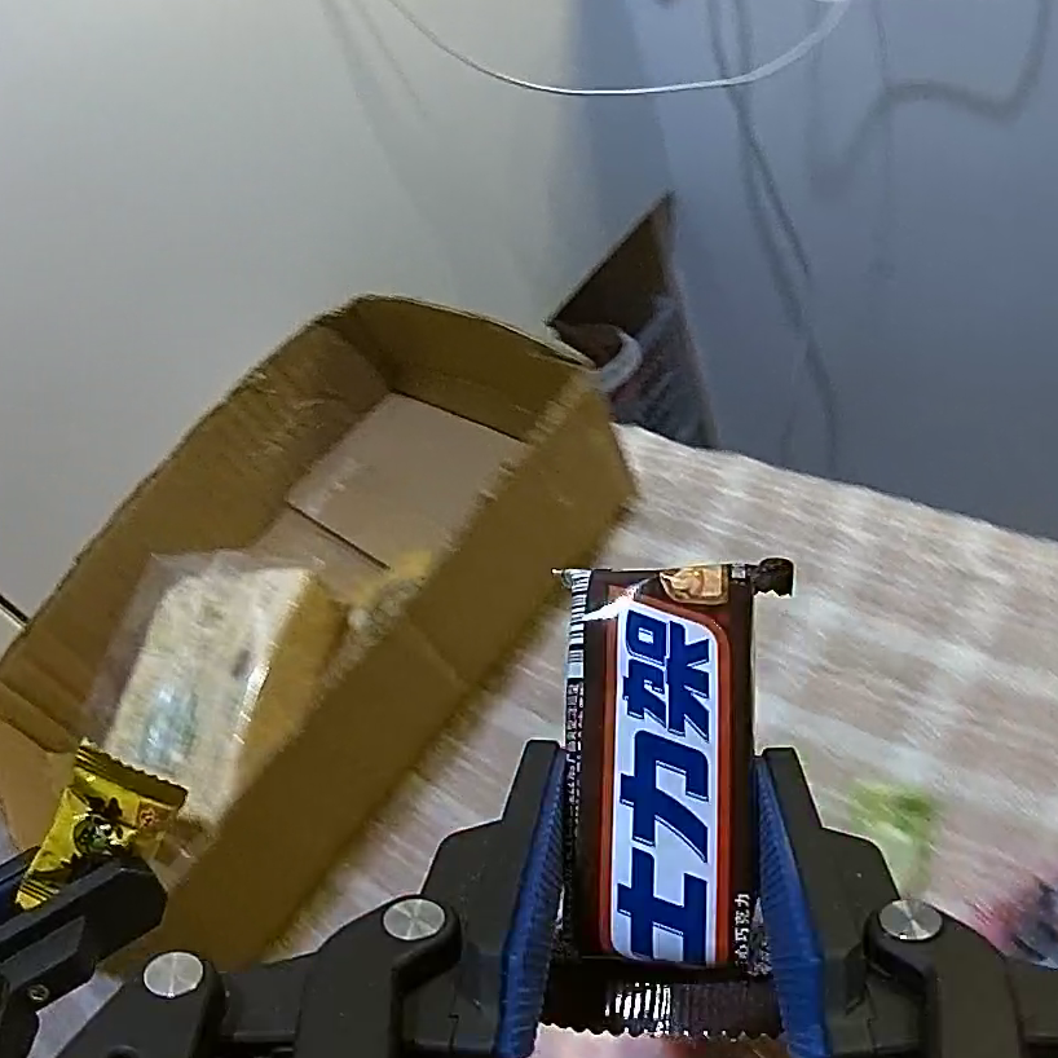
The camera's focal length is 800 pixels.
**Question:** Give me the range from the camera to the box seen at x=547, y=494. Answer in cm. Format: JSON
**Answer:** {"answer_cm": 25.1}

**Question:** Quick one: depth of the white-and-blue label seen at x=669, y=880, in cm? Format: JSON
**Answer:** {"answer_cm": 10.3}

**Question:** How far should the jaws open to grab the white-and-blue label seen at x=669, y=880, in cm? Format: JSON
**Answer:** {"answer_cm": 1.5}

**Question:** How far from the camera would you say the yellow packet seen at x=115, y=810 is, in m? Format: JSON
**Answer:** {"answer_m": 0.136}

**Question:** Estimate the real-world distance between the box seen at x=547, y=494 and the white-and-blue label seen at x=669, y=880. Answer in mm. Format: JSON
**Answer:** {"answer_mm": 165}

